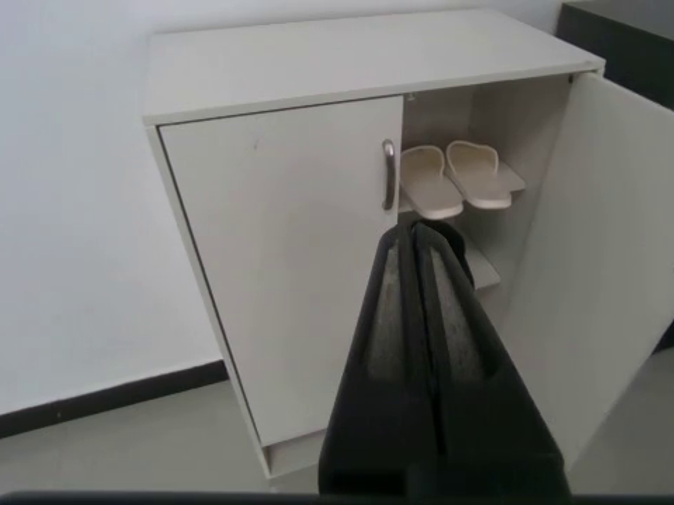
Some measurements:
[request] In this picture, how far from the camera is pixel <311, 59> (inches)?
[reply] 20.4 in
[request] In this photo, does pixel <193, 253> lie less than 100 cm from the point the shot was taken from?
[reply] Yes
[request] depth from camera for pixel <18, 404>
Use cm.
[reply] 98.7 cm
